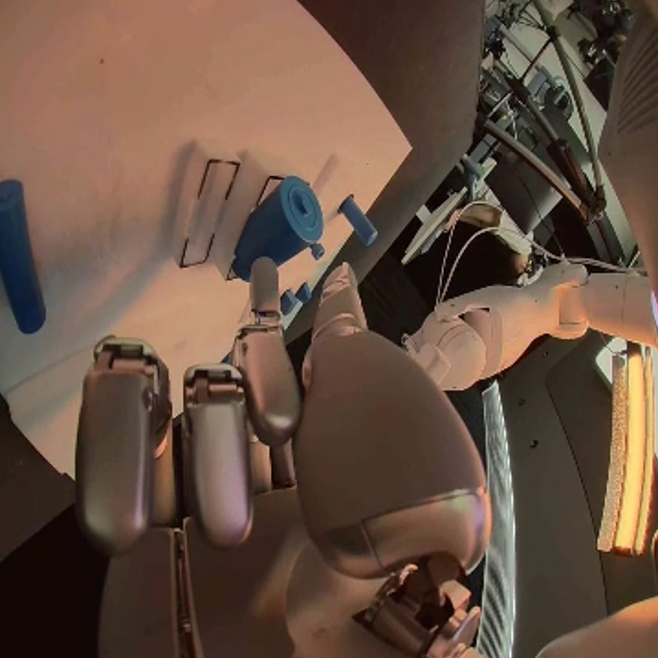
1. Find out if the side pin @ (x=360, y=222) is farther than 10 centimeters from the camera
yep
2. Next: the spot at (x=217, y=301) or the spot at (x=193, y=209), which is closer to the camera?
the spot at (x=193, y=209)
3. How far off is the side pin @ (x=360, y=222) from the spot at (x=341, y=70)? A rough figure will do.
approximately 12 centimeters
